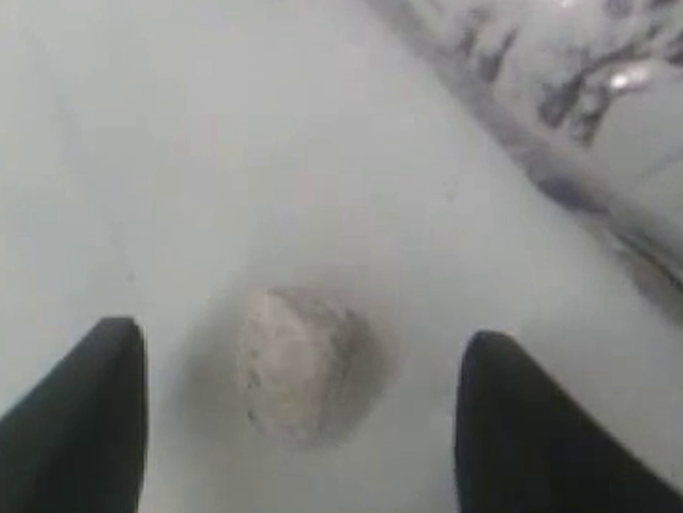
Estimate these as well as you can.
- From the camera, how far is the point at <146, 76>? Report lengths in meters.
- Estimated at 0.136 meters.
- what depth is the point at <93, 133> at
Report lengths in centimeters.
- 13.6 centimeters from the camera.
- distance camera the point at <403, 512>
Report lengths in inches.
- It's roughly 5.5 inches from the lens.
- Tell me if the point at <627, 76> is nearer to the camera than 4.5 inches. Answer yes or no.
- yes
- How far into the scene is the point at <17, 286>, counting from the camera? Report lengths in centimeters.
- It's 13.8 centimeters away.
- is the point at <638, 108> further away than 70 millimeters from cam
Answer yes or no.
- yes
